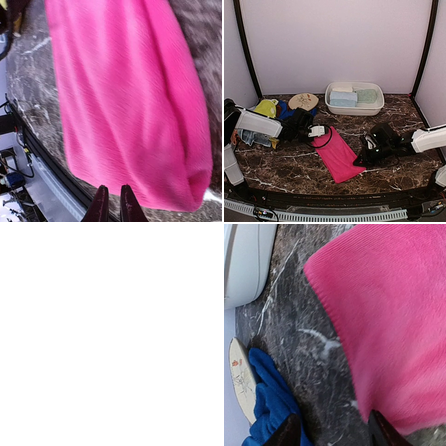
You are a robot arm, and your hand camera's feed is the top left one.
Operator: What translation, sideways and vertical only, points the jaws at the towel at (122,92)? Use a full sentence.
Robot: In the plane normal to the approach direction, the tool must move to align with the towel at (122,92) by 0.6 cm to the right and 5.0 cm up.
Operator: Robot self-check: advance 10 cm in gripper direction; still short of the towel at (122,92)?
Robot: No
